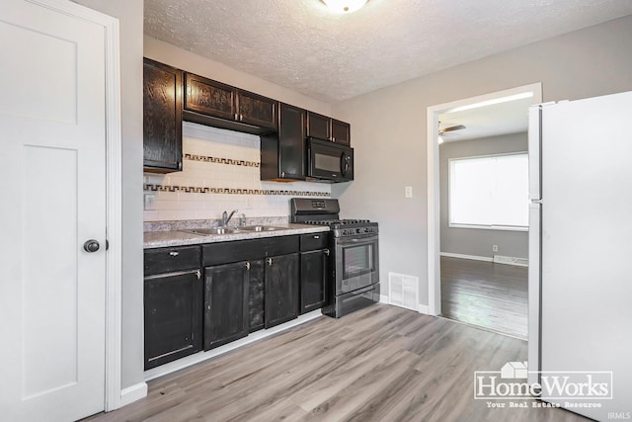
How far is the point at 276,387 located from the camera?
191 cm

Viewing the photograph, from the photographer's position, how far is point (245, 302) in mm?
2396

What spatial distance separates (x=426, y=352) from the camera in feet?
7.78

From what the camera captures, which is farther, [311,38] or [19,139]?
[311,38]

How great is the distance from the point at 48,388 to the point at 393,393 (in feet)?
6.21

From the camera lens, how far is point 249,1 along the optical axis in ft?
6.70

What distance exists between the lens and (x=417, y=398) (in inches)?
70.6

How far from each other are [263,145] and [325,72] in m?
1.03

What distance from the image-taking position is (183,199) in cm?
270

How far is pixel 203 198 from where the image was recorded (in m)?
2.85

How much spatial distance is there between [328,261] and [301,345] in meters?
0.91

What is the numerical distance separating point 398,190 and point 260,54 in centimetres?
207

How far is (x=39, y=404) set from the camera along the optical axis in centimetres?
149

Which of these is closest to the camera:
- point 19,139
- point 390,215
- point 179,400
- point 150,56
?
point 19,139

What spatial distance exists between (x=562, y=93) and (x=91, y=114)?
3371mm

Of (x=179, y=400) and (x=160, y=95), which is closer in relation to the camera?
(x=179, y=400)

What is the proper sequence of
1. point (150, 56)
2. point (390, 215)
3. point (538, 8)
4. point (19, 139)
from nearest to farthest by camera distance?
point (19, 139) → point (538, 8) → point (150, 56) → point (390, 215)

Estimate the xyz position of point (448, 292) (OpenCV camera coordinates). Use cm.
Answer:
(180, 110, 402)

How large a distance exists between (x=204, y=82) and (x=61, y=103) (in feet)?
3.87

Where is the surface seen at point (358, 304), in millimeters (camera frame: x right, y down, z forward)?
(482, 1052, 3322)

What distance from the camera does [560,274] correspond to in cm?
172

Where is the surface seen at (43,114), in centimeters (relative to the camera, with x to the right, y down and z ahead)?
(-138, -49, 150)

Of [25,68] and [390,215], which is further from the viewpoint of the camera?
[390,215]
